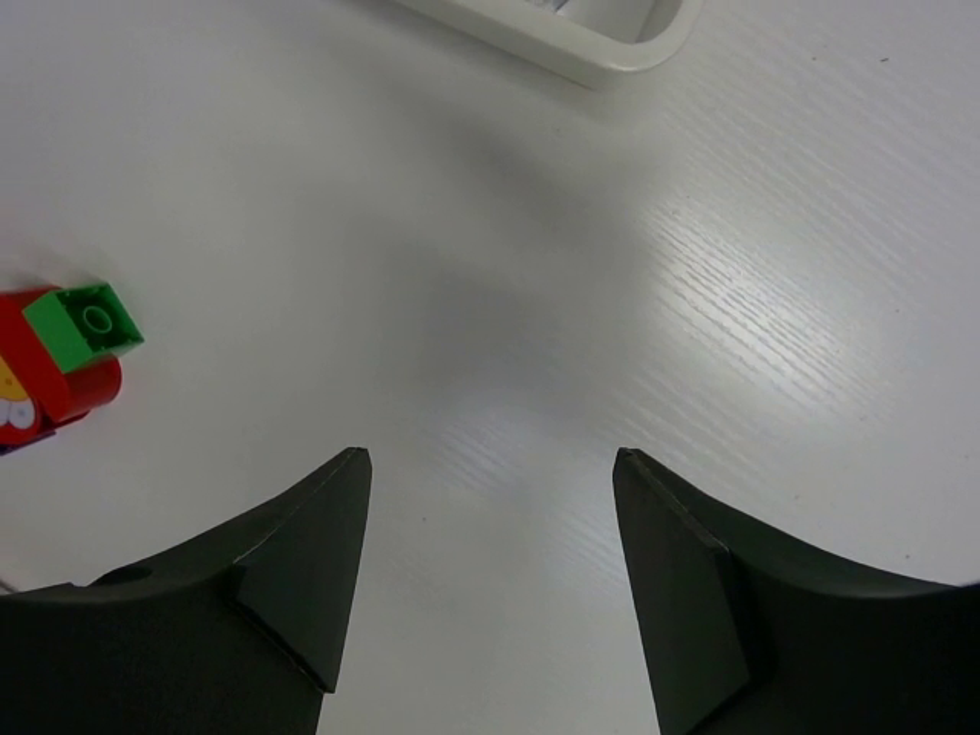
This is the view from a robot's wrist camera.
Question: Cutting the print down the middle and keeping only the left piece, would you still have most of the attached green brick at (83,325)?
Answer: Yes

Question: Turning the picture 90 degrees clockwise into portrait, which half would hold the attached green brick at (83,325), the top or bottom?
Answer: Top

